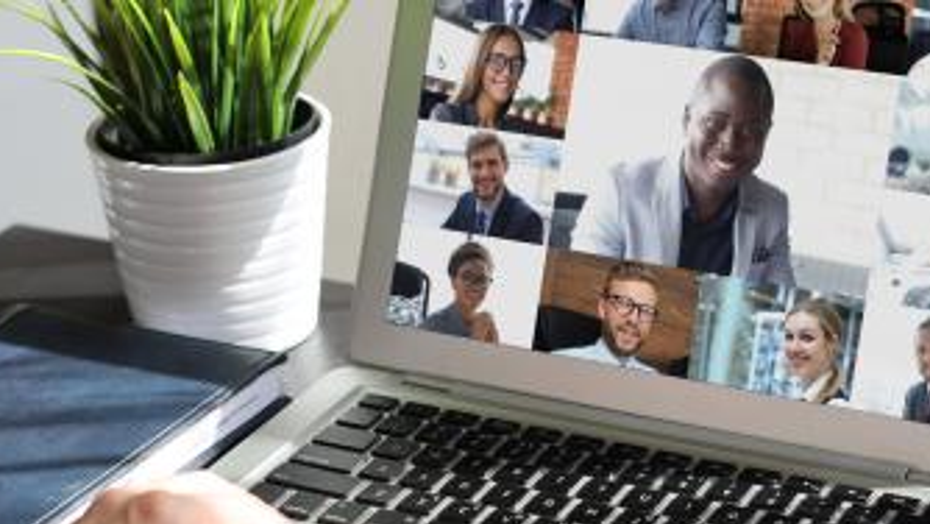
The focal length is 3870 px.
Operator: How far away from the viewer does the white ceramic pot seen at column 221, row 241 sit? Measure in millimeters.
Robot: approximately 1721 mm
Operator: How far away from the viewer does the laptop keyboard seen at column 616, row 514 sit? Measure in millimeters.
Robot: approximately 1560 mm
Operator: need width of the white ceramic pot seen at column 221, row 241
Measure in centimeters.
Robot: approximately 11.6 cm
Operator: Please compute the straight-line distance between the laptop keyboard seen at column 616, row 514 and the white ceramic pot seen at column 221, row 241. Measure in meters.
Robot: approximately 0.265 m
